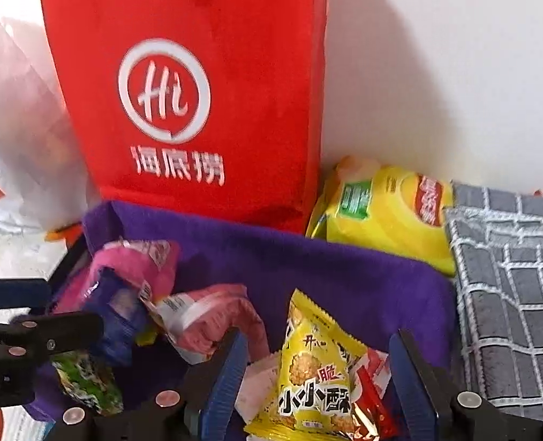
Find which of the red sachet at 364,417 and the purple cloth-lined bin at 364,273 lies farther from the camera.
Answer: the purple cloth-lined bin
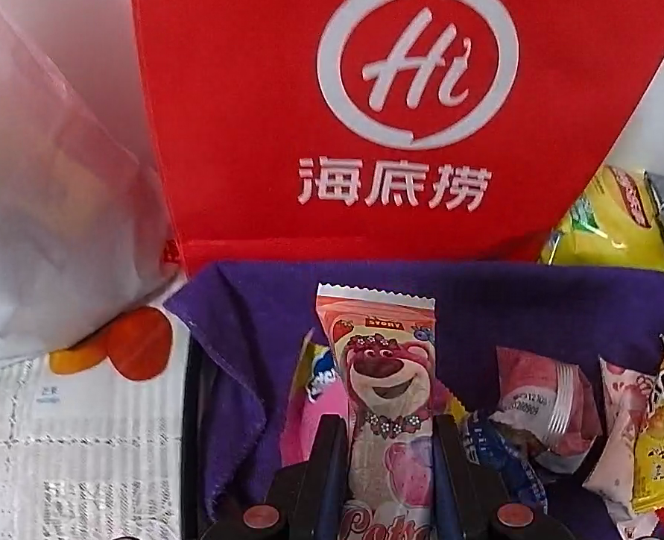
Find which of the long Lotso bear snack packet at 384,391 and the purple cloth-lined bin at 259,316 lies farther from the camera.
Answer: the purple cloth-lined bin
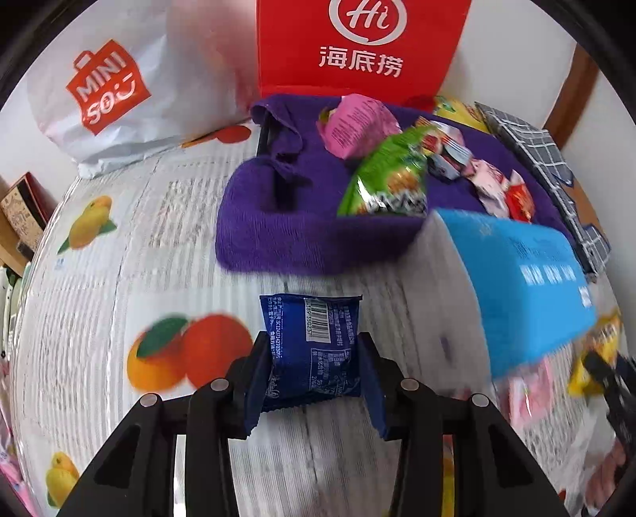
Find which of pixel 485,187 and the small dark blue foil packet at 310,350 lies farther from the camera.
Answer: pixel 485,187
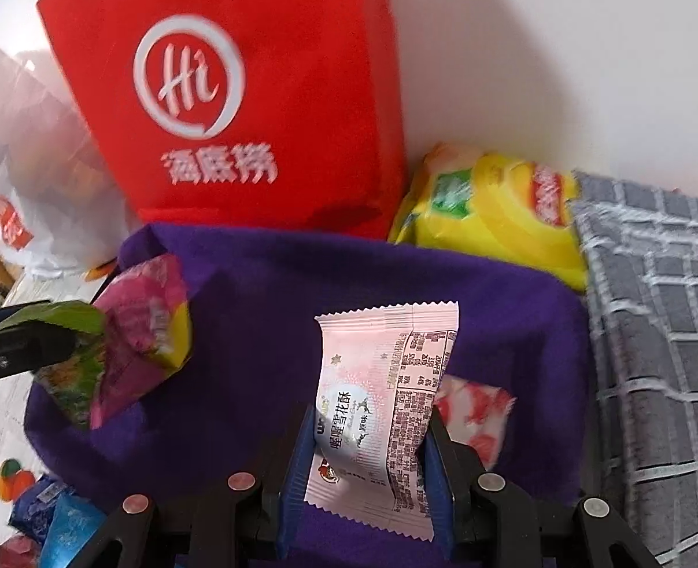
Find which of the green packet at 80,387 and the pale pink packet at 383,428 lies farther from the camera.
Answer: the green packet
